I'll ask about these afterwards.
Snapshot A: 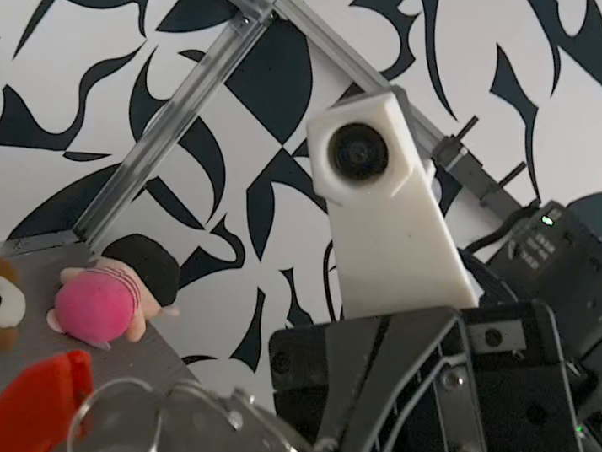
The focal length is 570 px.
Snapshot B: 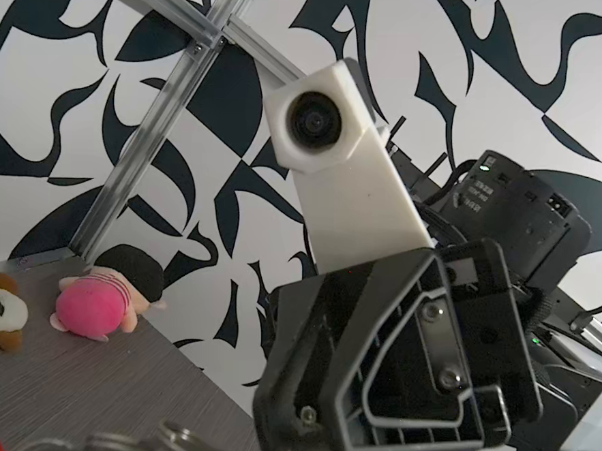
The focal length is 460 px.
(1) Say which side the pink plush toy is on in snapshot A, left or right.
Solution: left
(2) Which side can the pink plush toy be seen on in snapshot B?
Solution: left
